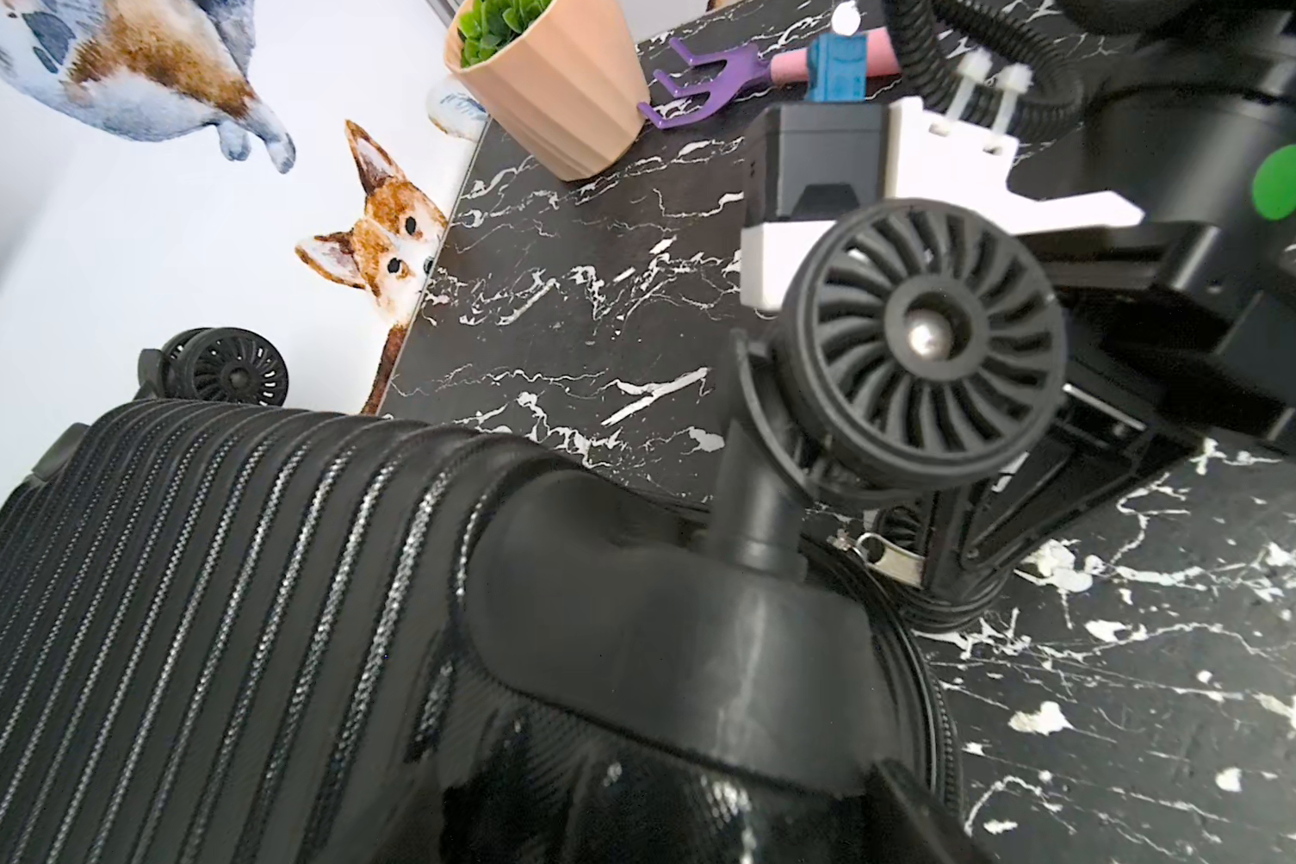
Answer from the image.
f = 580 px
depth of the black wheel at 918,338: 3.9 inches
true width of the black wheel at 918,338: 1.9 inches
